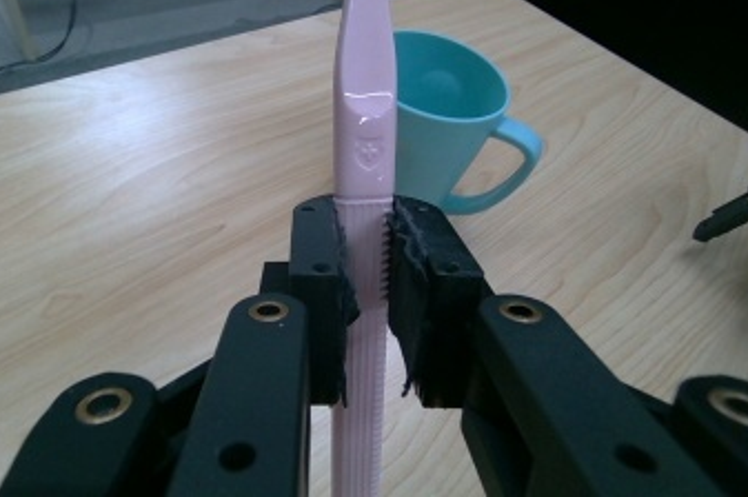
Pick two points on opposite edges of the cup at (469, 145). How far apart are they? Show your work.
Actual span ≈ 10.1 cm
Opposite edges: (469, 47), (469, 211)
Span in pixels = 211 − 47 = 164 px
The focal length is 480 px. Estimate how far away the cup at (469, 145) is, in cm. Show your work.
Depth = focal length × actual span / span in pixels = 480 × 10.1 / 164 = 29.6 cm
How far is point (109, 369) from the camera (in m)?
0.236
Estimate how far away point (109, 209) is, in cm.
29.7
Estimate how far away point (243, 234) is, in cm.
30.2
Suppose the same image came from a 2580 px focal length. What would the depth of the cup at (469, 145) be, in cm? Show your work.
Depth = focal length × actual span / span in pixels = 2580 × 10.1 / 164 = 158.9 cm
